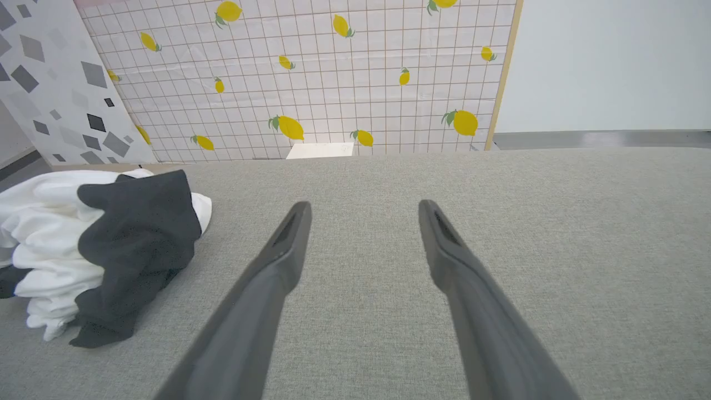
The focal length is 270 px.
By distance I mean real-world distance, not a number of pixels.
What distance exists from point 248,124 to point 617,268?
3.146 feet

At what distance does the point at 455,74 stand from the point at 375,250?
701mm

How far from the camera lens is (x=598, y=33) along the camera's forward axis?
839 millimetres

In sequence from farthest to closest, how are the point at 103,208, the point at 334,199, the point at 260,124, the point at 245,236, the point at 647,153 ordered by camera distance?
the point at 260,124
the point at 647,153
the point at 334,199
the point at 245,236
the point at 103,208

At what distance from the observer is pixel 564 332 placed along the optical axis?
0.195m

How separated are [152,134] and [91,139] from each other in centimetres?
25.5

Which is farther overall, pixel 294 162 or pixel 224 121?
pixel 224 121

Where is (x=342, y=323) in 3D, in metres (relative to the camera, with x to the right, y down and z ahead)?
(-0.009, 0.106, 0.219)

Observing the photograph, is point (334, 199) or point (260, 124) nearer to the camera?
point (334, 199)

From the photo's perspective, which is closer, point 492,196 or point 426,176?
point 492,196

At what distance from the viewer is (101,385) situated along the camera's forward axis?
0.640 ft

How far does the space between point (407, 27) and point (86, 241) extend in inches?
31.01

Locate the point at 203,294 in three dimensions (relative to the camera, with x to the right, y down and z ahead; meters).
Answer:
(-0.140, 0.097, 0.252)

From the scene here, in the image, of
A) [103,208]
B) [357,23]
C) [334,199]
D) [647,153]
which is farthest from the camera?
[357,23]

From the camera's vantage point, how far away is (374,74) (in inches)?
31.66

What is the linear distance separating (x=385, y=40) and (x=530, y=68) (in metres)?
0.540

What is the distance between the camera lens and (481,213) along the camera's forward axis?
0.999 feet

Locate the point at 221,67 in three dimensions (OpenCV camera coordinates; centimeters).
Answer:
(-39.7, -37.1, 82.1)

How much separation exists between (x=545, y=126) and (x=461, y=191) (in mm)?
949

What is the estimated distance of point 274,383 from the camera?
19.0 centimetres

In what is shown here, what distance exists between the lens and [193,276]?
27.0 centimetres

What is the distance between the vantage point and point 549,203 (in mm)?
310

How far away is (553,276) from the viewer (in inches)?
9.17
